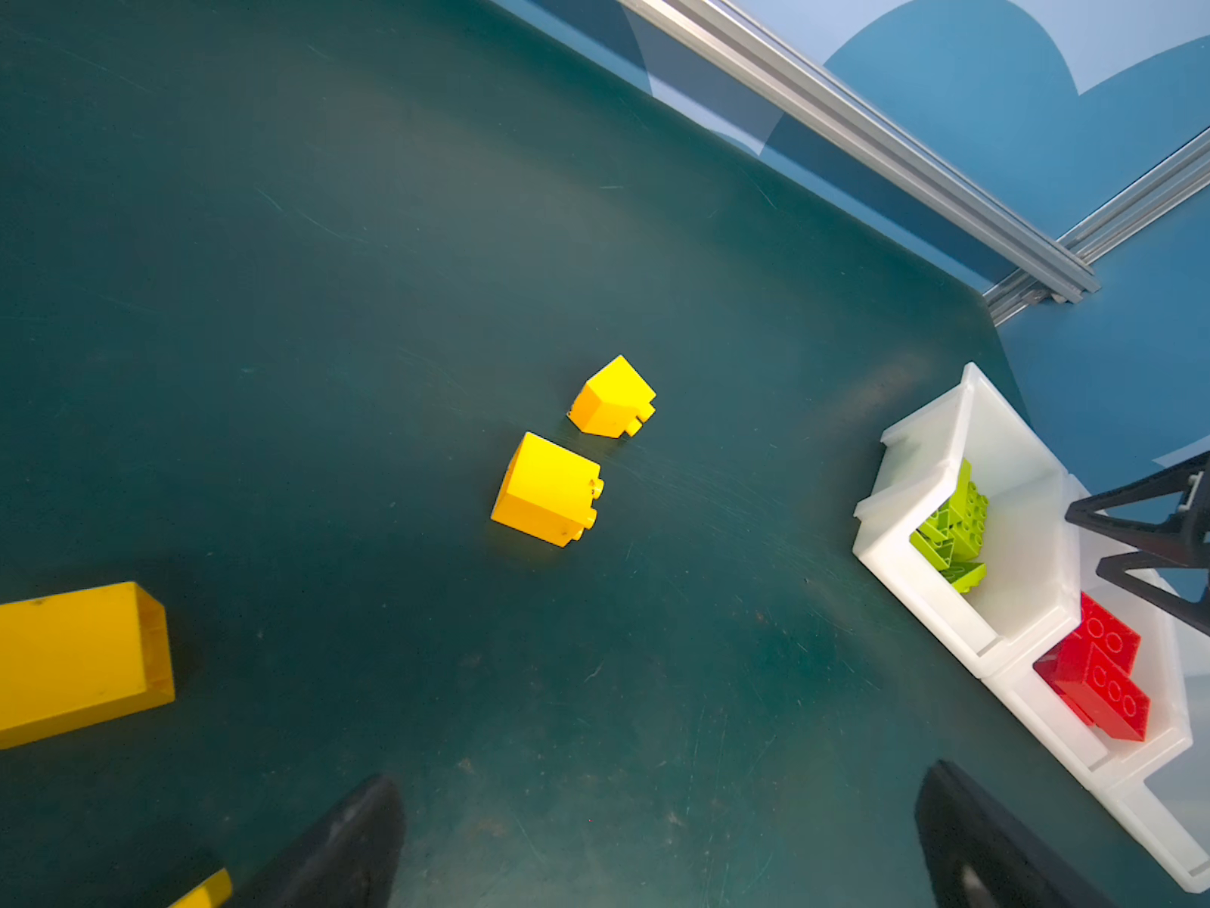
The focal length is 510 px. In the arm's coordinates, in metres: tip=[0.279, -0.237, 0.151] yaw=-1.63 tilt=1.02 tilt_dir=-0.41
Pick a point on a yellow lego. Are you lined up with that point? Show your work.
Yellow lego: pixel (551, 489)
Spot straight below the gripper: (476, 780)
Offset right in the picture ≈ 0.010 m
Offset up in the picture ≈ 0.108 m
Picture right, in the arm's axes = (cos(yaw), sin(yaw)) = (cos(-1.63), sin(-1.63)) = (-0.059, -0.998)
Picture up, in the arm's axes = (-sin(yaw), cos(yaw)) = (0.998, -0.059)
Move = offset right · picture right + offset up · picture up = 0.010 · (-0.059, -0.998) + 0.108 · (0.998, -0.059) = (0.107, -0.016) m
Target = tip + move = (0.279, -0.237) + (0.107, -0.016) = (0.386, -0.253) m
Length of the move = √(0.107² + (-0.016)²) = 0.108 m
Lined up (within 0.02 m)? 0.108 ≥ 0.02, so no
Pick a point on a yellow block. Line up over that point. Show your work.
Yellow block: pixel (57, 663)
Spot straight below the gripper: (476, 780)
Offset right in the picture ≈ -0.124 m
Offset up in the picture ≈ 0.029 m
Picture right, in the arm's axes = (cos(yaw), sin(yaw)) = (cos(-1.63), sin(-1.63)) = (-0.059, -0.998)
Picture up, in the arm's axes = (-sin(yaw), cos(yaw)) = (0.998, -0.059)
Move = offset right · picture right + offset up · picture up = -0.124 · (-0.059, -0.998) + 0.029 · (0.998, -0.059) = (0.036, 0.122) m
Target = tip + move = (0.279, -0.237) + (0.036, 0.122) = (0.315, -0.115) m
Length of the move = √(0.036² + 0.122²) = 0.127 m
Lined up before the move (within 0.02 m)? 0.127 ≥ 0.02, so no
